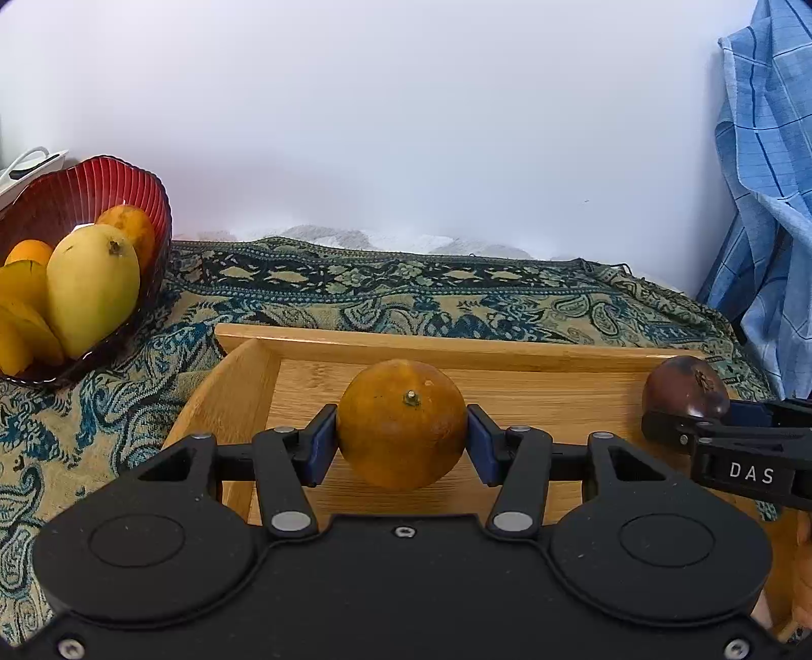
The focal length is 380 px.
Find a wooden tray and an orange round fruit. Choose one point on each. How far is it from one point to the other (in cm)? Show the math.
Wooden tray: at (277, 376), depth ≈ 21.1 cm
Orange round fruit: at (401, 418), depth ≈ 12.1 cm
Offset in the image plane ≈ 7.3 cm
Depth offset = 21.1 − 12.1 = 9.0 cm
Distance = √(offset in the image plane² + depth offset²) = √(7.3² + 9.0²) = 11.6 cm
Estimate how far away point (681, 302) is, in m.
0.372
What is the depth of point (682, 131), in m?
0.371
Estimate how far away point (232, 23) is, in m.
0.275
